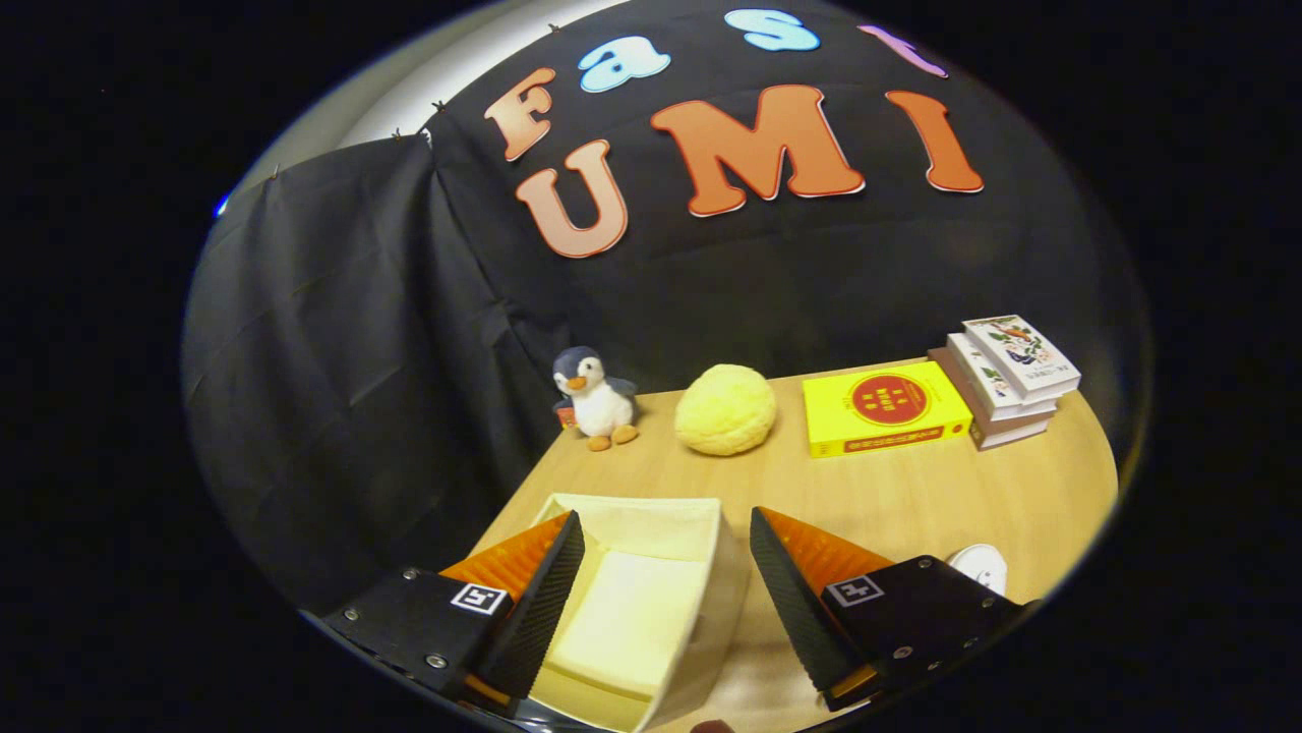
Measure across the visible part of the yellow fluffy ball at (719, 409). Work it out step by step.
True size ≈ 14.9 cm
Opposite edges: (676, 409), (775, 409)
Size in pixels = 775 - 676 = 99 px
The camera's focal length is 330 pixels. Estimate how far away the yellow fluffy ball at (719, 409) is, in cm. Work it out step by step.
Depth = focal length · true size / size in pixels = 330 · 14.9 / 99 = 49.7 cm
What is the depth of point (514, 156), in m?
0.629
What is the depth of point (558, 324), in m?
0.921
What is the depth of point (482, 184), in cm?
70.9
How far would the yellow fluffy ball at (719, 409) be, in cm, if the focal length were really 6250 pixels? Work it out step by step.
Depth = focal length · true size / size in pixels = 6250 · 14.9 / 99 = 940.7 cm
